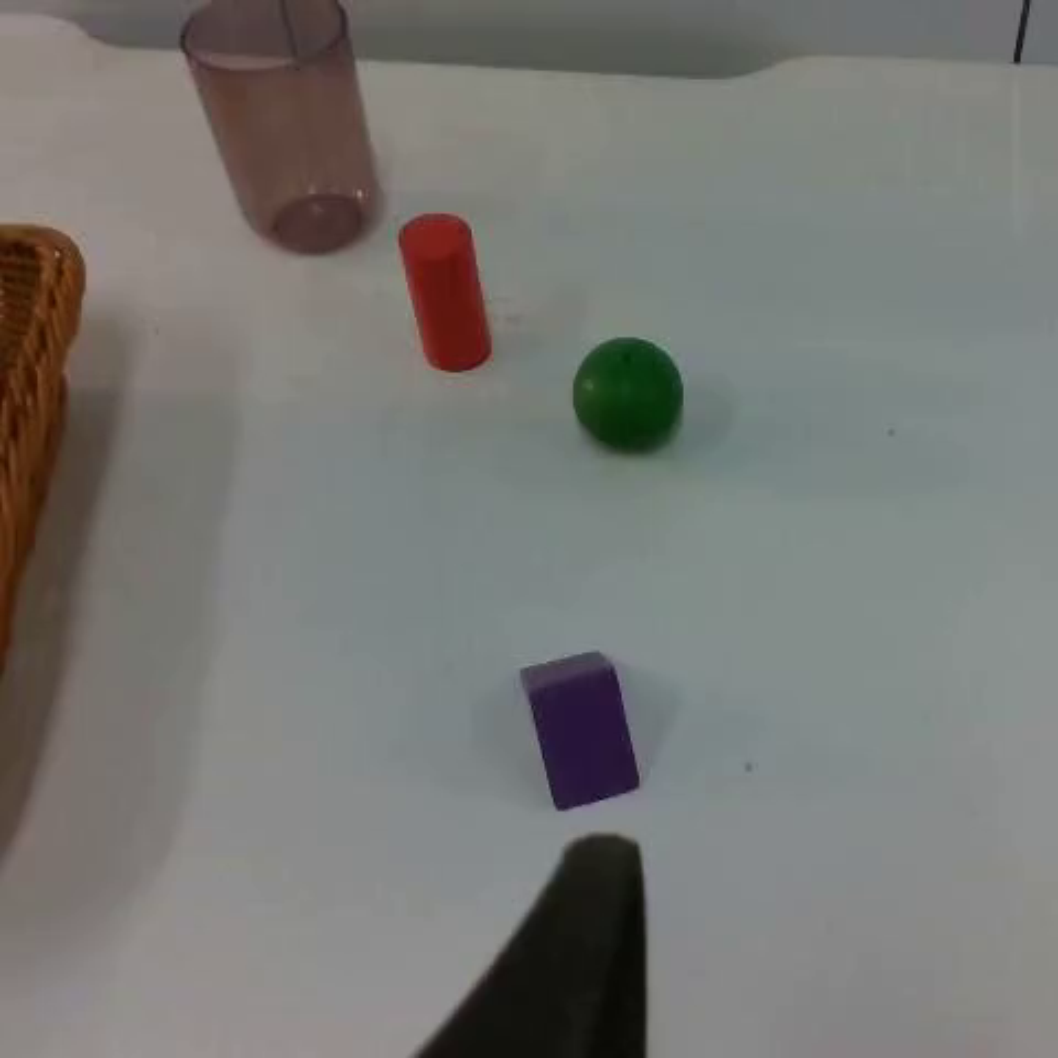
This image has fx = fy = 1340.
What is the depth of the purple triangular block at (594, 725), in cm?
42.2
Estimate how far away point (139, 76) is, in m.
0.72
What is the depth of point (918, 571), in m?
0.50
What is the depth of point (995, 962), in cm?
39.9
